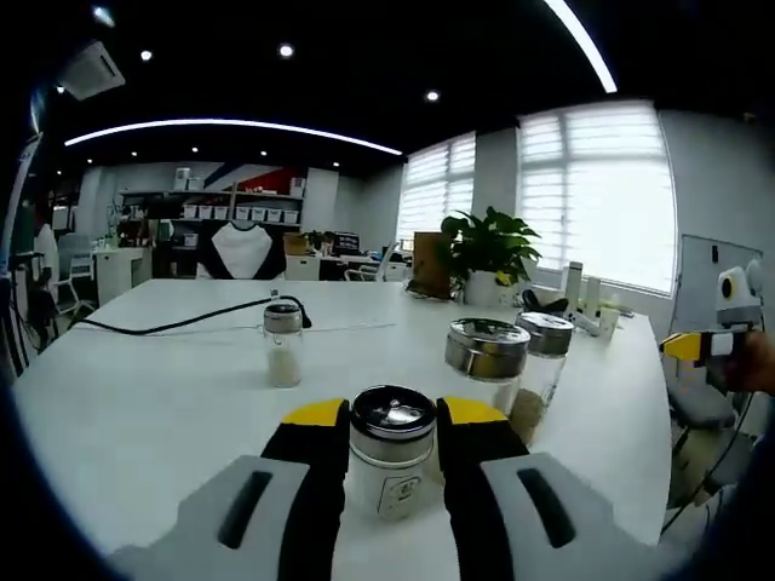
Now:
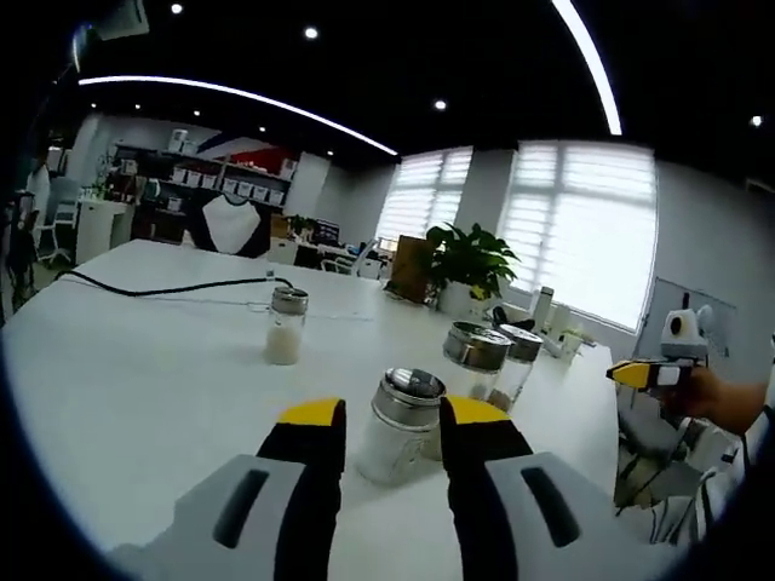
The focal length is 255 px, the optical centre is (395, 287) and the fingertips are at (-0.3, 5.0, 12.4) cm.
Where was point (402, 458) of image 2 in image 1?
[390, 494]
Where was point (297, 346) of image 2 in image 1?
[298, 366]
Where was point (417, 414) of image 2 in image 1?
[404, 448]
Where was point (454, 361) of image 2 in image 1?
[458, 371]
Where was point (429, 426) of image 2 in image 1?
[421, 457]
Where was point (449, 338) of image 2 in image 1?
[449, 343]
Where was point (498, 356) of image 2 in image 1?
[514, 359]
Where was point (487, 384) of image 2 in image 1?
[507, 391]
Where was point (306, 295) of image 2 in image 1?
[297, 310]
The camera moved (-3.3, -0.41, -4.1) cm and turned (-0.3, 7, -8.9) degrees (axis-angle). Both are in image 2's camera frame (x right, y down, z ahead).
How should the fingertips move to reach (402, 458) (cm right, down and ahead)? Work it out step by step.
Match in image 1: (390, 494)
Lens distortion: too large to triangulate
Depth by eye ≈ 14.5 cm
Right of the camera ≈ 0.5 cm
Down from the camera ≈ 11.6 cm
From the fingertips = (right, down, depth) − fingertips = (0.5, 11.6, 14.5) − (-0.3, 5.0, 12.4) = (0.8, 6.6, 2.1) cm
Between the fingers? no
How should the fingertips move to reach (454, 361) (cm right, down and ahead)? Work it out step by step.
Match in image 1: (458, 371)
Lens distortion: small
Without the rotation = (458, 371) rotated by (0.3, -7, 8.9) degrees = (413, 374)
Shift in x = 413 − 454 = -41 px
Pixels from centre = 413 − 395 = 18 px
Depth = (focal length × move right − pixels from centre × move ahead) / shift = (255 × (-3.3) − 18 × (-4.1)) / (-41) = (-841.5 − (-73.8)) / (-41) = -767.7 / (-41) = 18.7 cm
Right of the camera ≈ 4.5 cm
Down from the camera ≈ 5.7 cm
From the fingertips = (right, down, depth) − fingertips = (4.5, 5.7, 18.7) − (-0.3, 5.0, 12.4) = (4.8, 0.7, 6.3) cm
Between the fingers? no
